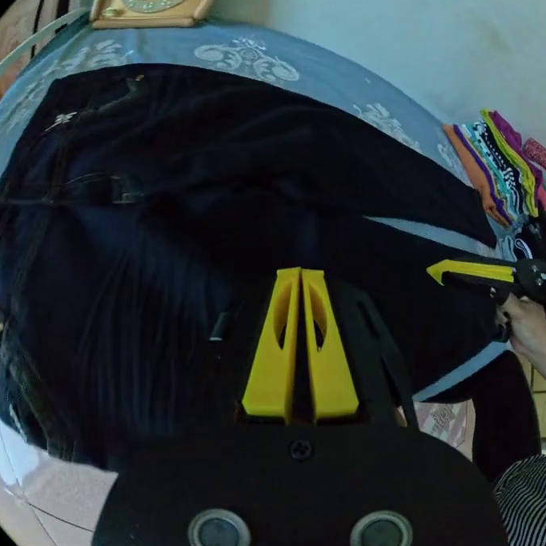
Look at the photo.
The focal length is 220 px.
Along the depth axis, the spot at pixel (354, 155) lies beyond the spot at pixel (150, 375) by 0.172 meters.
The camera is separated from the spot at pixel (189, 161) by 0.226 meters.
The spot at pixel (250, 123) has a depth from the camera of 0.280 meters.
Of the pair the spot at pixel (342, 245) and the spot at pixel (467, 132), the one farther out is the spot at pixel (467, 132).
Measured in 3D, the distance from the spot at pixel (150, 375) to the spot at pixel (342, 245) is 0.257 meters.
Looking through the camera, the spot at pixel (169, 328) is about 0.185 meters away.
